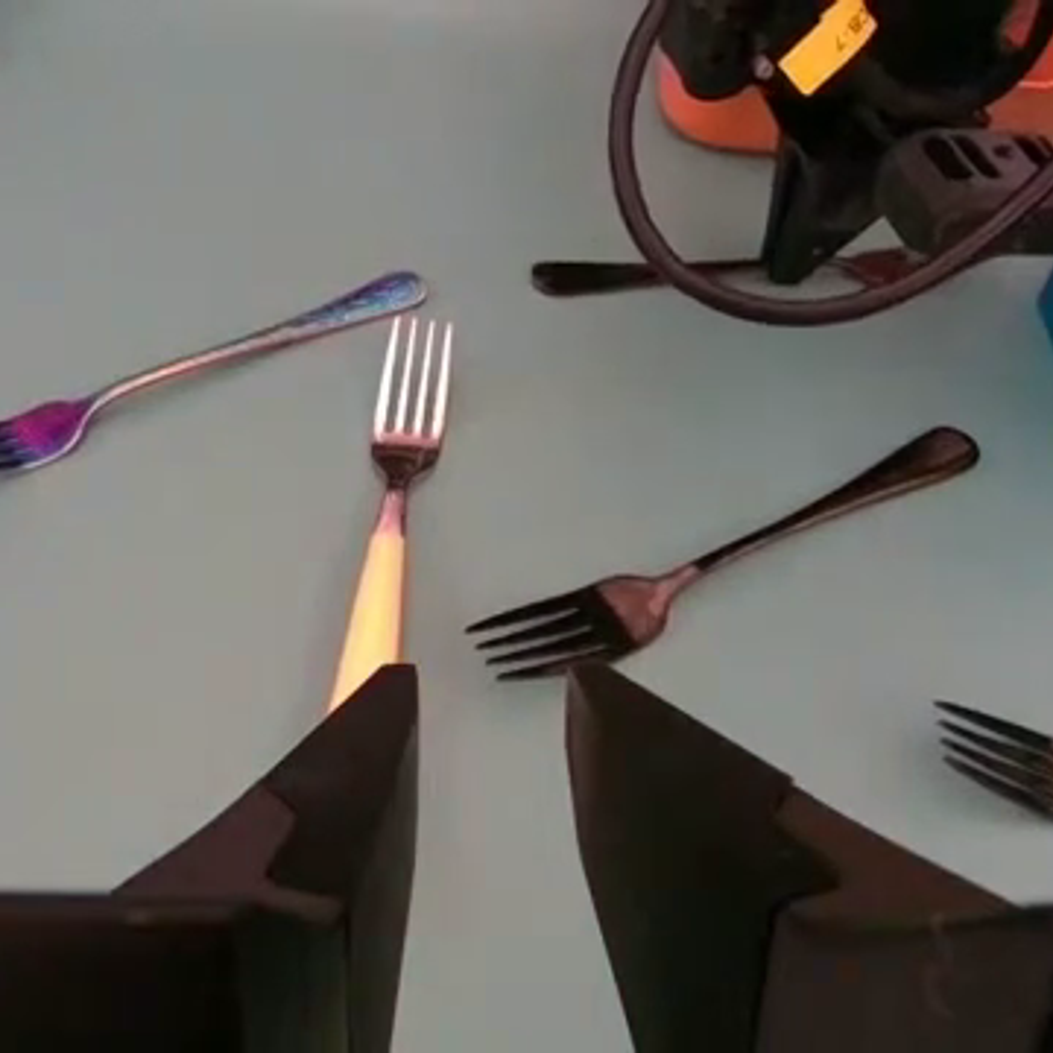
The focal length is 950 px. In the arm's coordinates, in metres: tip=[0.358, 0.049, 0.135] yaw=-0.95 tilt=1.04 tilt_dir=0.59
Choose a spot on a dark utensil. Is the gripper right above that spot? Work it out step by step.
Dark utensil: pixel (589, 624)
Going straight down, the gripper lands at: (414, 1007)
Gap right in the image ≈ 0.053 m
Gap up in the image ≈ 0.103 m
Image right, in the arm's axes = (cos(yaw), sin(yaw)) = (cos(-0.95), sin(-0.95)) = (0.582, -0.813)
Image up, in the arm's axes = (-sin(yaw), cos(yaw)) = (0.813, 0.582)
Move = gap right × image right + gap up × image up = 0.053 × (0.582, -0.813) + 0.103 × (0.813, 0.582) = (0.115, 0.017) m
New position = tip + move = (0.358, 0.049) + (0.115, 0.017) = (0.473, 0.066) m
Length of the move = √(0.115² + 0.017²) = 0.116 m
Lined up (within 0.02 m)? 0.116 ≥ 0.02, so no
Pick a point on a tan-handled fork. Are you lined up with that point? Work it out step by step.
Tan-handled fork: pixel (413, 381)
Going straight down, the gripper lands at: (414, 1007)
Gap right in the image ≈ 0.002 m
Gap up in the image ≈ 0.205 m
Image right, in the arm's axes = (cos(yaw), sin(yaw)) = (cos(-0.95), sin(-0.95)) = (0.582, -0.813)
Image up, in the arm's axes = (-sin(yaw), cos(yaw)) = (0.813, 0.582)
Move = gap right × image right + gap up × image up = 0.002 × (0.582, -0.813) + 0.205 × (0.813, 0.582) = (0.168, 0.118) m
New position = tip + move = (0.358, 0.049) + (0.168, 0.118) = (0.526, 0.167) m
Length of the move = √(0.168² + 0.118²) = 0.205 m
Lined up (within 0.02 m)? 0.205 ≥ 0.02, so no
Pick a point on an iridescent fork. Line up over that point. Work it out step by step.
Iridescent fork: pixel (13, 443)
Going straight down, the gripper lands at: (414, 1007)
Gap right in the image ≈ -0.131 m
Gap up in the image ≈ 0.165 m
Image right, in the arm's axes = (cos(yaw), sin(yaw)) = (cos(-0.95), sin(-0.95)) = (0.582, -0.813)
Image up, in the arm's axes = (-sin(yaw), cos(yaw)) = (0.813, 0.582)
Move = gap right × image right + gap up × image up = -0.131 × (0.582, -0.813) + 0.165 × (0.813, 0.582) = (0.058, 0.203) m
New position = tip + move = (0.358, 0.049) + (0.058, 0.203) = (0.416, 0.252) m
Length of the move = √(0.058² + 0.203²) = 0.211 m
Lined up to begin with (within 0.02 m)? 0.211 ≥ 0.02, so no
